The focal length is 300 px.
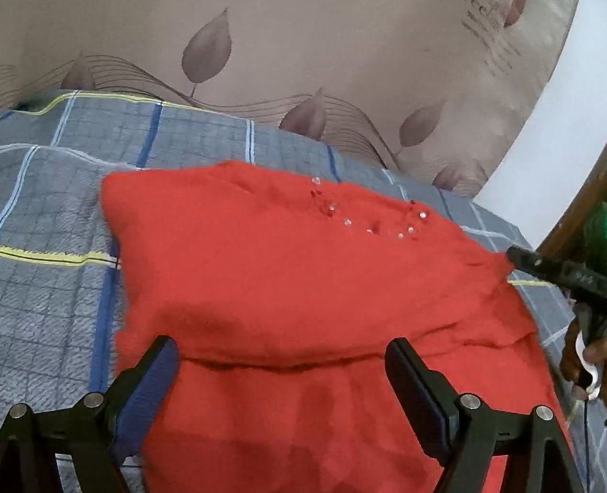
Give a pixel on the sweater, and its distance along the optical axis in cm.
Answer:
(279,278), 15.4 cm

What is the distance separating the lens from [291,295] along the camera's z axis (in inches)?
5.92

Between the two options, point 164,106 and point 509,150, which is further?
point 509,150

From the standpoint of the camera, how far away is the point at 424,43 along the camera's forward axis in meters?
0.280

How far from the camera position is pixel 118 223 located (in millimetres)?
145

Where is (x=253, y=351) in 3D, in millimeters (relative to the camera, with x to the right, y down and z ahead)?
(-22, 47, 125)

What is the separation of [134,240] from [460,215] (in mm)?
465

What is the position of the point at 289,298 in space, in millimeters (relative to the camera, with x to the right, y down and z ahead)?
(-7, 26, 148)

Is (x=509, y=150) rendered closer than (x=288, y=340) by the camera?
No

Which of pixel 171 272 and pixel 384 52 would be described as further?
pixel 384 52

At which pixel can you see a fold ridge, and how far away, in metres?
[279,362], 0.130 metres

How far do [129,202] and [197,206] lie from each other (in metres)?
0.042

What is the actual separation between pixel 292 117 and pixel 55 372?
1.163 ft

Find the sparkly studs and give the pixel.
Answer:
(370, 231)

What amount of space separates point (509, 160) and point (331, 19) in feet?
1.439

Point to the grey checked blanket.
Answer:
(16, 293)

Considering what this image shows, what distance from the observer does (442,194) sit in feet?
1.470

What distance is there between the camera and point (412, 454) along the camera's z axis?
120mm

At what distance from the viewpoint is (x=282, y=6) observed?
0.245 meters

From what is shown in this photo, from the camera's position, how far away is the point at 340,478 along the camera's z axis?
101mm

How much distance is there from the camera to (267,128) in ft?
1.096
